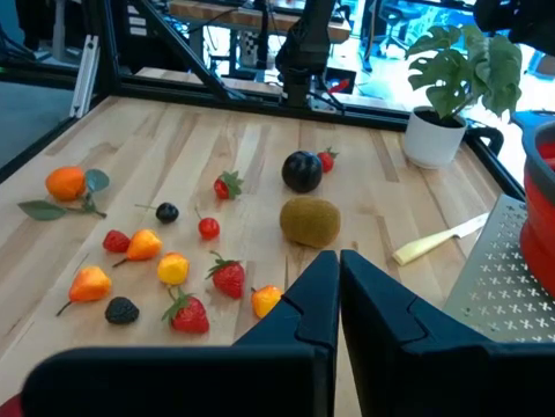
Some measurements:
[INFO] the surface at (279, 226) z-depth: 478 mm
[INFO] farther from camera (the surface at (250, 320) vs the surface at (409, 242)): the surface at (409, 242)
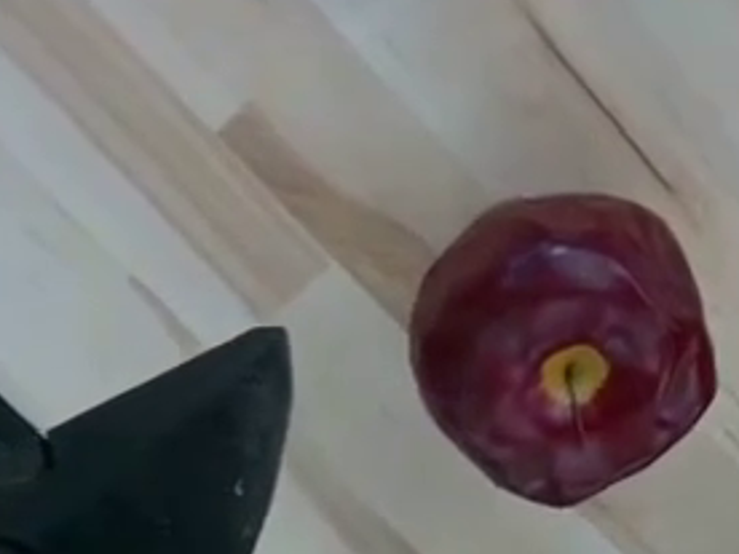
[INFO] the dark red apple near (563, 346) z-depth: 168 mm
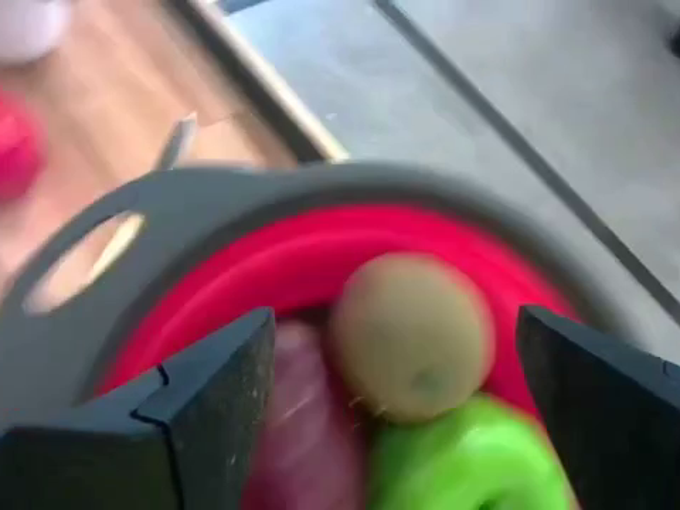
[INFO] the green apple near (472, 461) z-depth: 142 mm
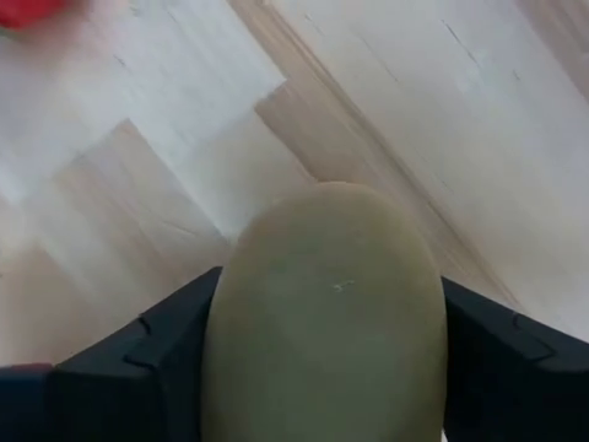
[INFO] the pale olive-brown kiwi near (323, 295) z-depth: 74 mm
